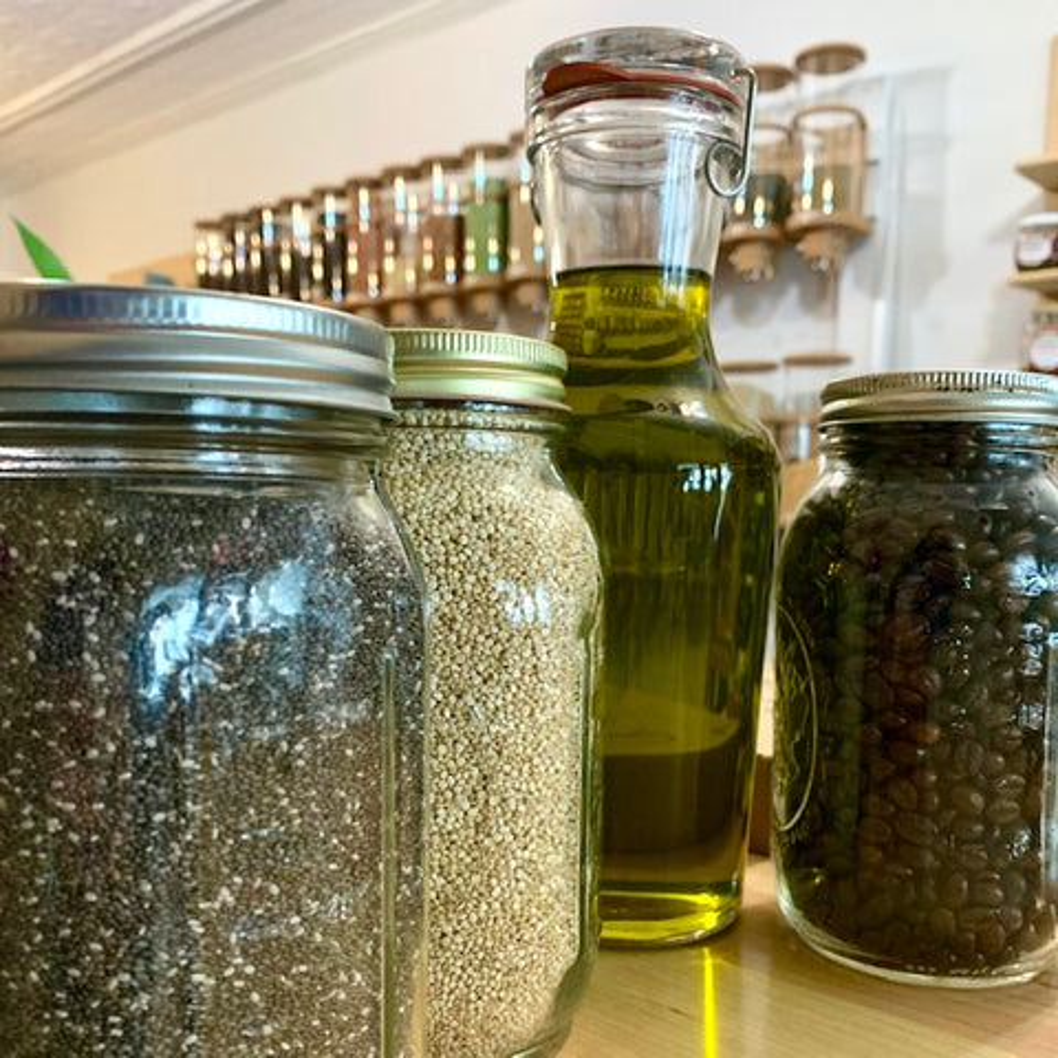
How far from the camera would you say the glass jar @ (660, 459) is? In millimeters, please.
The depth is 589 millimeters.
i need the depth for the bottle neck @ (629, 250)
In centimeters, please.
Depth: 60.6 centimeters.
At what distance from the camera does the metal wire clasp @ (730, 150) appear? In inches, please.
The metal wire clasp @ (730, 150) sits about 24.1 inches away.
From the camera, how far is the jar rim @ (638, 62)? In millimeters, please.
It's 575 millimeters away.
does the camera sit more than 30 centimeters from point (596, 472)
yes
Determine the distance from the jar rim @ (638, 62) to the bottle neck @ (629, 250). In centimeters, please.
Approximately 6.5 centimeters.
